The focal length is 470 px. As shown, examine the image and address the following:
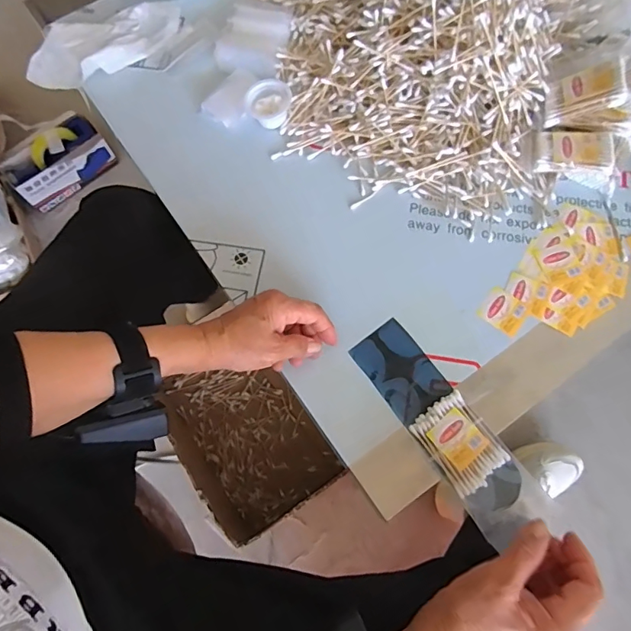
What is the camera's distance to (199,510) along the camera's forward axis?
84.2 centimetres

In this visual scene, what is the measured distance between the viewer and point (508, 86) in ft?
1.601

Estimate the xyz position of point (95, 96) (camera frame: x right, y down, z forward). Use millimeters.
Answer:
(-269, -268, 579)

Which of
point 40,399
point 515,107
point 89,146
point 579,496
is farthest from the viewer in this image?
point 89,146

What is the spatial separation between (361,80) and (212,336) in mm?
340

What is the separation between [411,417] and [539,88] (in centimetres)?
37.5

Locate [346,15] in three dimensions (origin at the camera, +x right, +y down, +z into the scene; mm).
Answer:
(37, -362, 569)

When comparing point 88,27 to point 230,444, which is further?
point 230,444

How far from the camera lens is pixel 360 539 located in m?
0.797

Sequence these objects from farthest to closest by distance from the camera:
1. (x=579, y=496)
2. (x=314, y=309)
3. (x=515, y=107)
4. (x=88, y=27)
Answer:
(x=579, y=496)
(x=88, y=27)
(x=515, y=107)
(x=314, y=309)

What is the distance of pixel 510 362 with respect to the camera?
45.7cm

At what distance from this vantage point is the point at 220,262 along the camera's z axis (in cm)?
50.1

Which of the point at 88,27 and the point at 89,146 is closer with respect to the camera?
the point at 88,27

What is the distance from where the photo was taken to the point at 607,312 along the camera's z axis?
1.538 feet

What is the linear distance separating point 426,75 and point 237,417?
2.119ft

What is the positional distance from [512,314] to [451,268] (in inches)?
3.01

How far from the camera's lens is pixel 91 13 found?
0.612 metres

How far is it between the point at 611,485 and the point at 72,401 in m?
0.903

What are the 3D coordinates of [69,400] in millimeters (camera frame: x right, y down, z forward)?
(-175, 61, 335)

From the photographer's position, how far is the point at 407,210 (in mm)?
512

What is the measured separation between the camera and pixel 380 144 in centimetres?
52.4

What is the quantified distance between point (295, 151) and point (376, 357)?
25.4 cm

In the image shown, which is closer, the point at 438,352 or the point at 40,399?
the point at 40,399
